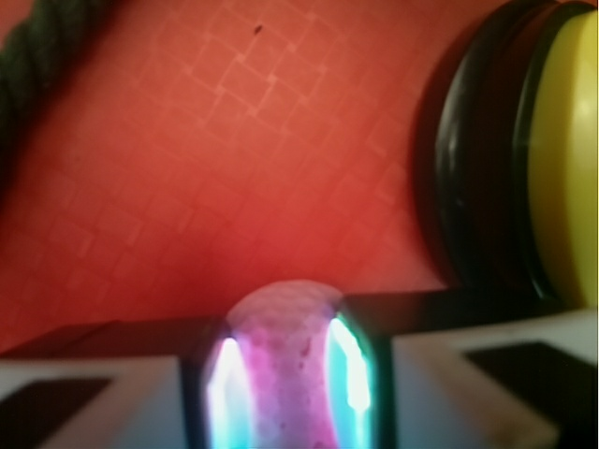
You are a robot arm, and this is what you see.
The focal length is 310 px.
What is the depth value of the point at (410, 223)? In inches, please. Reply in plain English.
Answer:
The depth of the point at (410, 223) is 3.0 inches.
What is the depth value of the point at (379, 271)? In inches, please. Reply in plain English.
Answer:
The depth of the point at (379, 271) is 3.0 inches.
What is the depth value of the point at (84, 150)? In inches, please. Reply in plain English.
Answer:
The depth of the point at (84, 150) is 2.5 inches.
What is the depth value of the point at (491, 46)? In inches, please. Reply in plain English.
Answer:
The depth of the point at (491, 46) is 2.4 inches.
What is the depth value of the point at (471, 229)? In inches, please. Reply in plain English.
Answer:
The depth of the point at (471, 229) is 2.5 inches.
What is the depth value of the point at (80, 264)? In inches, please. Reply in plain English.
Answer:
The depth of the point at (80, 264) is 2.7 inches.
